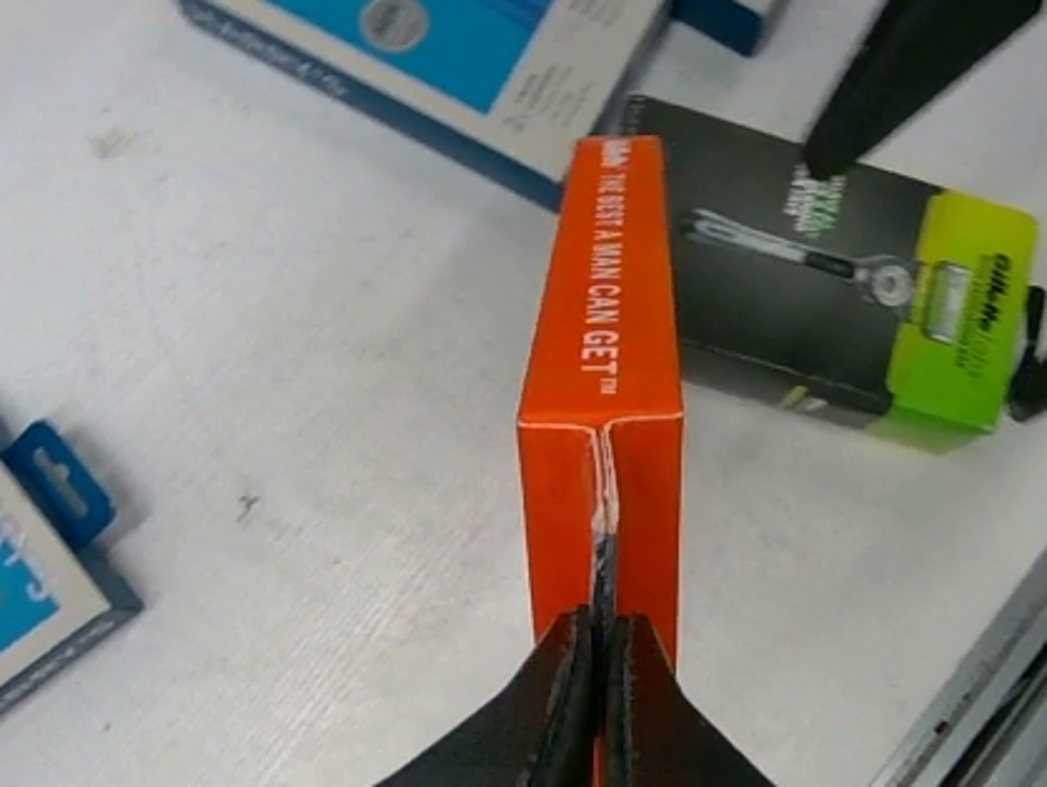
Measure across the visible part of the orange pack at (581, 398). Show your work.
Real size: about 2.4 cm
Edges: (522, 398), (682, 398)
Apparent size = 682 - 522 = 160 px
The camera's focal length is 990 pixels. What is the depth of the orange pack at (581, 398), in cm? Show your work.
Distance from the camera = focal length * real size / apparent size = 990 * 2.4 / 160 = 14.8 cm
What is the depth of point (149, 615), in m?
0.409
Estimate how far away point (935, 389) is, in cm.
40.1
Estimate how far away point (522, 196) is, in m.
0.443
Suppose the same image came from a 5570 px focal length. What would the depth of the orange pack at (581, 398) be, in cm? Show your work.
Distance from the camera = focal length * real size / apparent size = 5570 * 2.4 / 160 = 83.5 cm
